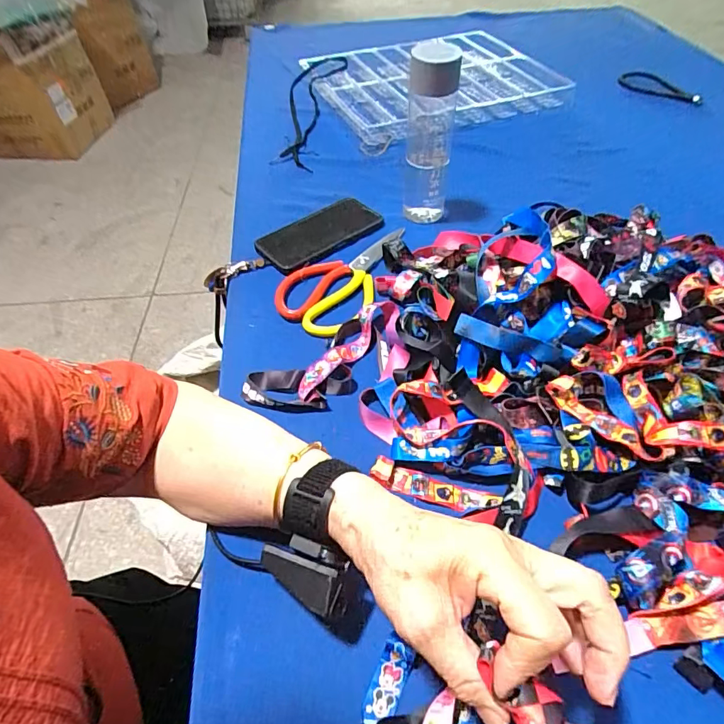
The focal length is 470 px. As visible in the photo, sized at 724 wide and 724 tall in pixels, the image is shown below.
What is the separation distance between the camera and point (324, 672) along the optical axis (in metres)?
0.320

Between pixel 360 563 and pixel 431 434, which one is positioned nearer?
pixel 360 563

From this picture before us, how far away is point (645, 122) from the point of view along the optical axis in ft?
2.624

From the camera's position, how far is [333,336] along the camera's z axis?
50.4 cm

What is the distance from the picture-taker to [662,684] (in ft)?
1.018

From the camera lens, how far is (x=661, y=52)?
104.4 centimetres

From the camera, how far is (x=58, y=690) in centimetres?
25.3

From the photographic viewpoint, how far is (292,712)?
308mm

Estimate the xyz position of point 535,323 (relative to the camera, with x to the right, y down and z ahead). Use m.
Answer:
(0.166, -0.037, 0.448)

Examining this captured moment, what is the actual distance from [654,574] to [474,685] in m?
0.166

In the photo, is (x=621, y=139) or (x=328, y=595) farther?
(x=621, y=139)

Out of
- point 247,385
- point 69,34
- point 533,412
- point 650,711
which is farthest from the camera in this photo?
point 69,34

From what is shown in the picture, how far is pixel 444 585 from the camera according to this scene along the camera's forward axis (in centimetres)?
24.6

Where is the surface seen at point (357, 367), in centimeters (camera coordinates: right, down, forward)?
(-0.5, 0.6, 48.1)

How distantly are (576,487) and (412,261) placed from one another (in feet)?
0.984

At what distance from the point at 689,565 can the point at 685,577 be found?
0.051ft

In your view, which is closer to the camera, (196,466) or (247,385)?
(196,466)

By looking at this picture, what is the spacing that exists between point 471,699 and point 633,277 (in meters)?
0.376

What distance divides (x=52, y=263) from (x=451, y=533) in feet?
6.740

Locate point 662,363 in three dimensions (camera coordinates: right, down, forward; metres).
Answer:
(0.261, 0.001, 0.407)

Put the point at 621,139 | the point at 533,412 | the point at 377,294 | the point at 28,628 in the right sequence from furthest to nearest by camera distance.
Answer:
the point at 621,139 > the point at 377,294 > the point at 533,412 > the point at 28,628

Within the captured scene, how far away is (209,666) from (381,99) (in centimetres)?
92.3

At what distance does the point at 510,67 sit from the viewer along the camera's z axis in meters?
0.961
